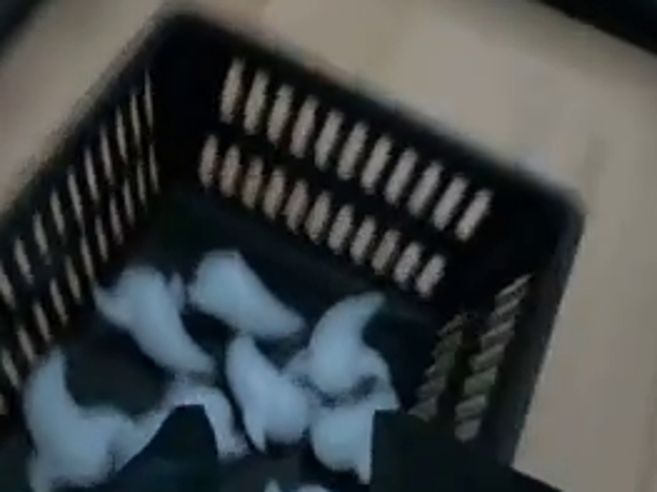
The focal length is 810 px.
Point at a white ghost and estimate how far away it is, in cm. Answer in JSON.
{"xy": [231, 295], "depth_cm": 21.5}
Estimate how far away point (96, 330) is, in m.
0.21
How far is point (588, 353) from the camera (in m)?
0.24
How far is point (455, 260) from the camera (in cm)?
21.5
